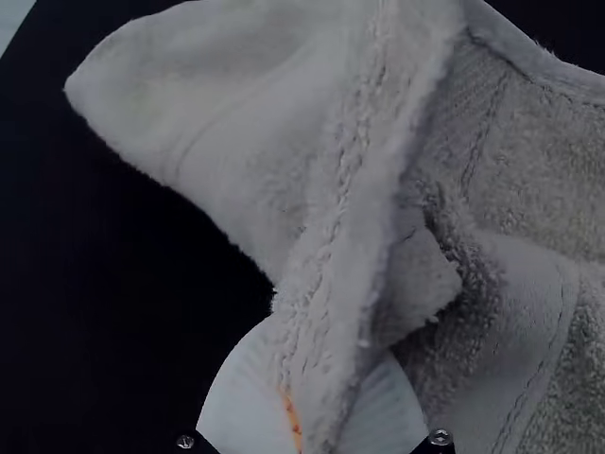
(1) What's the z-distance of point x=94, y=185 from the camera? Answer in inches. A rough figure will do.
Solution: 11 in from the camera.
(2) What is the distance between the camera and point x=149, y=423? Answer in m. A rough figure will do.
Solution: About 0.21 m from the camera.
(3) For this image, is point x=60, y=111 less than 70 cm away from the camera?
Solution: yes
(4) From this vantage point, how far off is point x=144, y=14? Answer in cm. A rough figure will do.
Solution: I'd say 32 cm.
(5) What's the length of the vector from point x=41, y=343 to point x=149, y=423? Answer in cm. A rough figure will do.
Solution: Best guess: 10 cm.
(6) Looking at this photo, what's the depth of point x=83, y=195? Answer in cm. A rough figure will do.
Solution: Point x=83, y=195 sits about 28 cm away.
